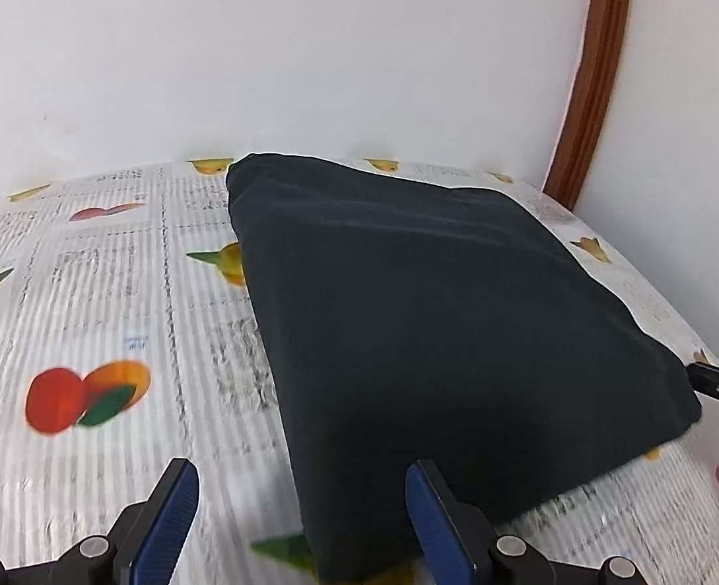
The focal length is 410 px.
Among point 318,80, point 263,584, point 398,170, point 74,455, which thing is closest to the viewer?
point 263,584

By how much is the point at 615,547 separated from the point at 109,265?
420 mm

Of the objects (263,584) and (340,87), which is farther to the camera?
(340,87)

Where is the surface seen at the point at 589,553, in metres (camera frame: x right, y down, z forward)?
(0.138, 0.137, 0.167)

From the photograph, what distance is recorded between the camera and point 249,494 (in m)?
0.17

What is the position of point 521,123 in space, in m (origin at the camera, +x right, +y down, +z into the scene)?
(0.297, -0.312, 0.649)

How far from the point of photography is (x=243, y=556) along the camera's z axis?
0.14 metres

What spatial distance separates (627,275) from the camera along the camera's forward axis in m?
0.50

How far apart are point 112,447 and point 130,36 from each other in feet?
1.50

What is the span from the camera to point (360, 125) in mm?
559

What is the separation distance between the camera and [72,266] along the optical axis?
27.9cm

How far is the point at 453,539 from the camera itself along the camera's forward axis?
7.4 centimetres

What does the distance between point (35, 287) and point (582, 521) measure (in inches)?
16.75

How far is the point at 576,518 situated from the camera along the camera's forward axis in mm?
185

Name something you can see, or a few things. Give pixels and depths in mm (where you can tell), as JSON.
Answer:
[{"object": "fruit-print tablecloth", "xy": [78, 379], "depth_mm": 196}, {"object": "dark folded garment", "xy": [441, 340]}]

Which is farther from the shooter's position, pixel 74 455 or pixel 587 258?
pixel 587 258

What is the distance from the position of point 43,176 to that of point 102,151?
0.09 meters

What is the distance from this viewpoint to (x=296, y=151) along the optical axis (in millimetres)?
548
